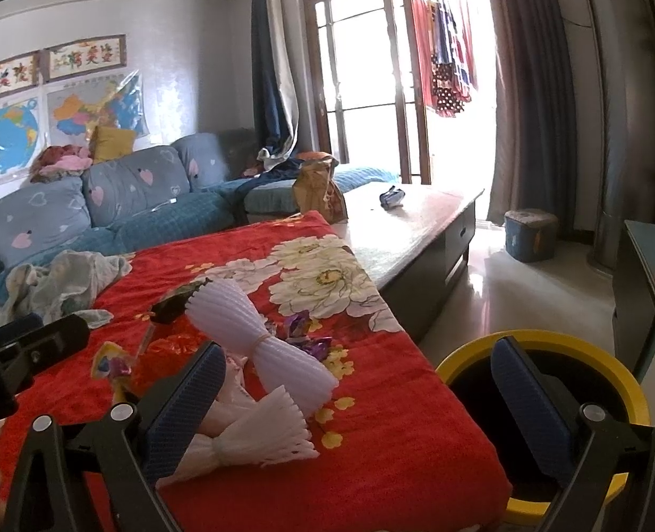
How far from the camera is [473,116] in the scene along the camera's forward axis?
2513 mm

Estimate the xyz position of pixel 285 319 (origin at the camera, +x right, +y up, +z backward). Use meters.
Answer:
(-0.053, -0.066, -0.402)

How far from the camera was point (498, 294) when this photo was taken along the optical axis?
1393mm

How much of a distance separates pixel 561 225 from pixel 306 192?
1.622m

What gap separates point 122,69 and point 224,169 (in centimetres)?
152.0

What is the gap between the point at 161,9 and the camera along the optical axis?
2301mm

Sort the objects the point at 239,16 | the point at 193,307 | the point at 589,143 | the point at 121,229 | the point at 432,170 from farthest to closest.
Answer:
the point at 239,16, the point at 432,170, the point at 121,229, the point at 589,143, the point at 193,307

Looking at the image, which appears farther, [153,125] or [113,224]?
[153,125]

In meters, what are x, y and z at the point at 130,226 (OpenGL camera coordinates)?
(-1.316, 0.250, -1.891)

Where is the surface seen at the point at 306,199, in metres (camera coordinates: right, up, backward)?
(-0.080, 0.249, -1.221)

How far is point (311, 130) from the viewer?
9.365ft

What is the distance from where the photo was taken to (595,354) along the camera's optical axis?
30.4 centimetres

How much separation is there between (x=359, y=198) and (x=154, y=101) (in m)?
2.477

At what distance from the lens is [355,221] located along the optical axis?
4.176 feet

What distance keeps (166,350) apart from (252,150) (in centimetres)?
321.3

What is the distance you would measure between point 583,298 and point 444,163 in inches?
71.03

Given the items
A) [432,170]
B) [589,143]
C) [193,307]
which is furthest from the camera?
[432,170]

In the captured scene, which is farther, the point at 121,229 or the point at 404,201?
the point at 121,229

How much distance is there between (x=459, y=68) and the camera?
229.6cm

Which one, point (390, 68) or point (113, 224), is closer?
point (113, 224)

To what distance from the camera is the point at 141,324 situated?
0.429 metres

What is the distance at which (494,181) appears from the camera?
73.66 inches

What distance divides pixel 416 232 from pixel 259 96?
2.360 metres
